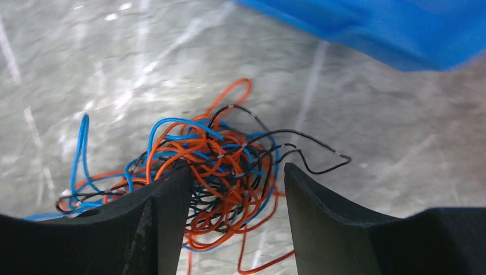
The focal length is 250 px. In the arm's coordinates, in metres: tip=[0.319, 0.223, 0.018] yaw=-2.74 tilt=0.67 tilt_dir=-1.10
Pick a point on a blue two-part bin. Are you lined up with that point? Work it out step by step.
Blue two-part bin: at (420, 34)
Spot straight below the gripper: (237, 167)
Gap right in the picture ≈ 0.072 m
Gap up in the picture ≈ 0.066 m
Picture right, in the arm's axes = (cos(yaw), sin(yaw)) = (cos(-2.74), sin(-2.74)) = (-0.920, -0.391)
Picture up, in the arm's axes = (-sin(yaw), cos(yaw)) = (0.391, -0.920)
Move = gap right × picture right + gap up × picture up = 0.072 × (-0.920, -0.391) + 0.066 × (0.391, -0.920) = (-0.040, -0.089) m
New position = tip + move = (0.319, 0.223) + (-0.040, -0.089) = (0.279, 0.134) m
Length of the move = √((-0.040)² + (-0.089)²) = 0.098 m
Lined up (within 0.02 m)? 0.098 ≥ 0.02, so no
